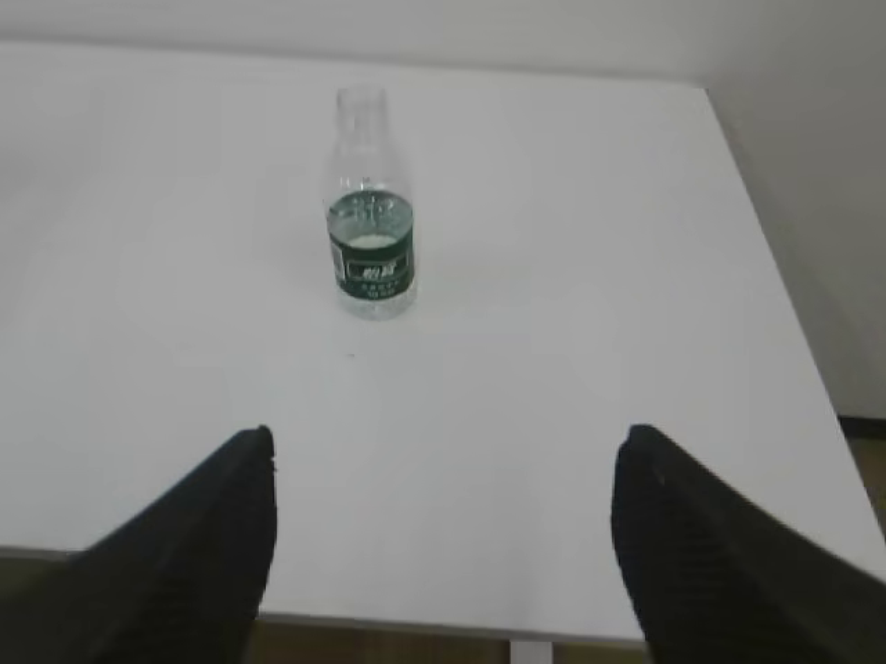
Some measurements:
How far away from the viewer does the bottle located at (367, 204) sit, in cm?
43 centimetres
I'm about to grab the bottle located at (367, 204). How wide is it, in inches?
2 inches
